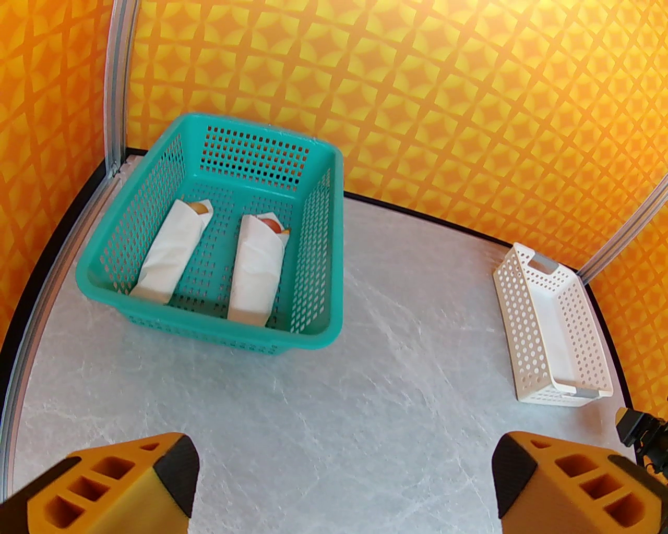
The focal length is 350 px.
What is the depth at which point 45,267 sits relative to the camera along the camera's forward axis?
0.349m

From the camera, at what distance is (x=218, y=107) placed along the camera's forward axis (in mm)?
497

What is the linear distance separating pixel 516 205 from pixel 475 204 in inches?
4.04

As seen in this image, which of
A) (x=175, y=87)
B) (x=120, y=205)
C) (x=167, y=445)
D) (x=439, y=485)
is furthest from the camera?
(x=175, y=87)

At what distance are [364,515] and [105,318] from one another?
0.367 metres

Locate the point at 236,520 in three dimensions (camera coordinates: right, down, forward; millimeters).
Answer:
(-97, 235, 265)

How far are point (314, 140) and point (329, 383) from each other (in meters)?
0.356

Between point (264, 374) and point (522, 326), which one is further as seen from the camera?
point (522, 326)

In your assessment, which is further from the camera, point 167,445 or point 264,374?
point 264,374

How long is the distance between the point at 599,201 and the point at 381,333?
653 mm

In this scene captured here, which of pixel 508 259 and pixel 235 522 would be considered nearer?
pixel 235 522

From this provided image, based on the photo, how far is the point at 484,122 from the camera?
52.7 centimetres

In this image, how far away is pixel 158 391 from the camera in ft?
1.047

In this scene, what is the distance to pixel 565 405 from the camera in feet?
1.582

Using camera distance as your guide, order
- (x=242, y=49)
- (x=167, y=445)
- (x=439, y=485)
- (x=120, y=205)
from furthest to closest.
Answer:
1. (x=242, y=49)
2. (x=439, y=485)
3. (x=120, y=205)
4. (x=167, y=445)

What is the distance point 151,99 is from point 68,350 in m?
0.416

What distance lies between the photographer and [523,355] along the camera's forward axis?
48.5 centimetres

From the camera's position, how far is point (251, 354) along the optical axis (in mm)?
385

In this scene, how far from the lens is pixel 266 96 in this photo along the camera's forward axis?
491mm

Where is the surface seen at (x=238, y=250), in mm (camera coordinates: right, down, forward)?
(-124, -35, 433)

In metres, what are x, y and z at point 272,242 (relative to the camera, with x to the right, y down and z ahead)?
(-0.083, -0.046, 0.455)

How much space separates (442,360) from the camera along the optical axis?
472 mm

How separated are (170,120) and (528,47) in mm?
618
